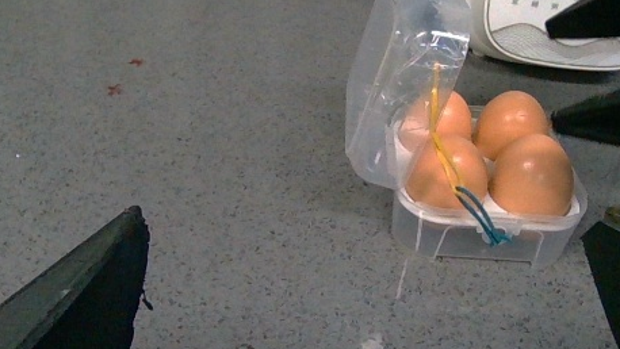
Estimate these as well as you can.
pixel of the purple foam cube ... not in view
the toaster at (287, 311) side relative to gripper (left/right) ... not found
box (x, y) ... (489, 234)
